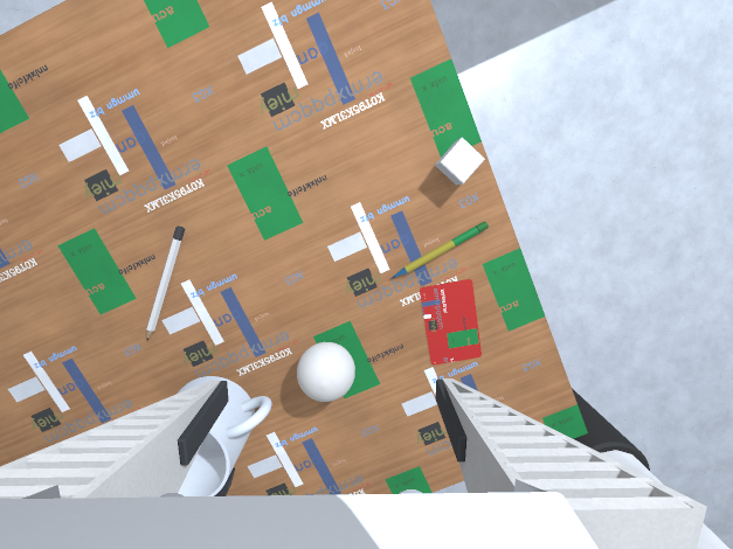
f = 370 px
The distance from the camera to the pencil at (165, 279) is 0.364 metres.
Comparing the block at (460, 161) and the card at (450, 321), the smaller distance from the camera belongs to the block.
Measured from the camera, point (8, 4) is 0.880 metres away.
